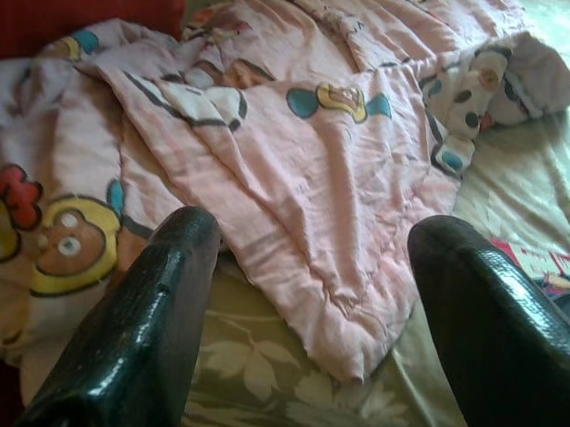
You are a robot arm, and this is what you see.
**Question:** Which is farther away in this picture, point [445, 9] or point [222, 146]?
1. point [445, 9]
2. point [222, 146]
**Answer:** 1

**Question:** Which one is less deep in the scene, point [17, 146] or point [565, 292]?
1. point [17, 146]
2. point [565, 292]
**Answer:** 1

**Question:** Give me the range from the camera to point [236, 321].
1. 68.6 cm
2. 34.0 cm
**Answer:** 2

